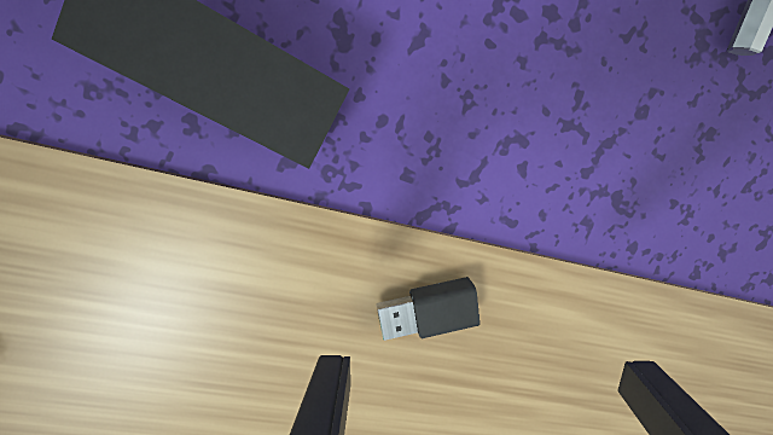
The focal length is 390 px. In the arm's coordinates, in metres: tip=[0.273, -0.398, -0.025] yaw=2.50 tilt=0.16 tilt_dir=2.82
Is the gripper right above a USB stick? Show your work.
USB stick: at (430, 311)
Where the gripper would land: (449, 310)
Error right in the picture ≈ -0.006 m
Error up in the picture ≈ 0.000 m
Picture right, in the arm's axes = (cos(yaw), sin(yaw)) = (cos(2.50), sin(2.50)) = (-0.801, 0.598)
Picture up, in the arm's axes = (-sin(yaw), cos(yaw)) = (-0.598, -0.801)
Move = error right × picture right + error up × picture up = -0.006 × (-0.801, 0.598) + 0.000 × (-0.598, -0.801) = (0.005, -0.004) m
Target = tip + move = (0.273, -0.398) + (0.005, -0.004) = (0.278, -0.402) m
Length of the move = √(0.005² + (-0.004)²) = 0.006 m
Lined up (within 0.02 m)? 0.006 < 0.02, so yes
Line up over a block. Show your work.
Block: at (208, 69)
Where the gripper would land: (449, 310)
Error right in the picture ≈ -0.063 m
Error up in the picture ≈ 0.071 m
Picture right, in the arm's axes = (cos(yaw), sin(yaw)) = (cos(2.50), sin(2.50)) = (-0.801, 0.598)
Picture up, in the arm's axes = (-sin(yaw), cos(yaw)) = (-0.598, -0.801)
Move = error right × picture right + error up × picture up = -0.063 × (-0.801, 0.598) + 0.071 × (-0.598, -0.801) = (0.008, -0.095) m
Target = tip + move = (0.273, -0.398) + (0.008, -0.095) = (0.281, -0.493) m
Length of the move = √(0.008² + (-0.095)²) = 0.095 m
Lined up already (within 0.02 m)? 0.095 ≥ 0.02, so no
